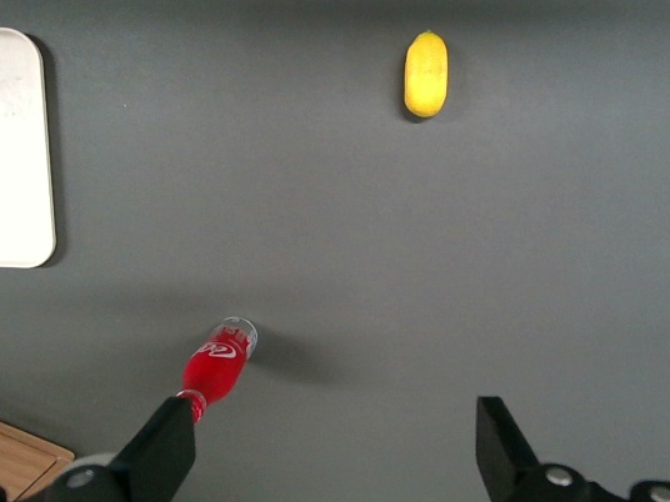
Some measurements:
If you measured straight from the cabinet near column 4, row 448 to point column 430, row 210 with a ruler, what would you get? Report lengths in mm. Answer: 592 millimeters
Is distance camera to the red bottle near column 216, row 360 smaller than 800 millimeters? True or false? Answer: true
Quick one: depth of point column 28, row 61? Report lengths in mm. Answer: 551 millimeters
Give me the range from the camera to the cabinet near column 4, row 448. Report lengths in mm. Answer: 606 millimeters
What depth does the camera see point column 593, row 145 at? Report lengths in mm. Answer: 551 millimeters
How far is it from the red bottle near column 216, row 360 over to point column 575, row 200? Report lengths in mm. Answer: 448 millimeters
